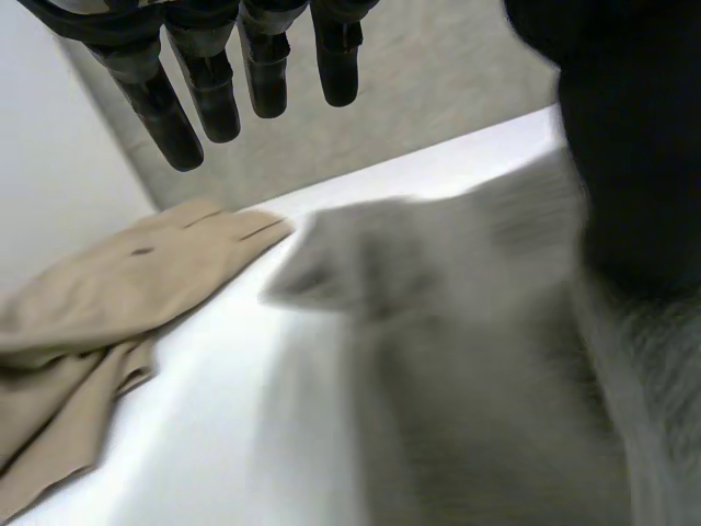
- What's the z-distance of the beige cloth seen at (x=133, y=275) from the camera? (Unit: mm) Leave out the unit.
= 371
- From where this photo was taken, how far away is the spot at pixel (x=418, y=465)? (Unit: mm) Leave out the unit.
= 167
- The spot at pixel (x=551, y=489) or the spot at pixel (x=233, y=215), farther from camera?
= spot at pixel (x=233, y=215)
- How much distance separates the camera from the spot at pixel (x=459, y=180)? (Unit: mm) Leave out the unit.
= 439
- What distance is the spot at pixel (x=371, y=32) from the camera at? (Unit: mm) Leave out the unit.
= 537
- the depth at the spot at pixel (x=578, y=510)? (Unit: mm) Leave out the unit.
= 134
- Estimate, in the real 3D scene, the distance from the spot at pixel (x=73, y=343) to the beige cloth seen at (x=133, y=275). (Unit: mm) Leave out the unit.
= 90
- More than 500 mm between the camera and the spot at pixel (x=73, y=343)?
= No.
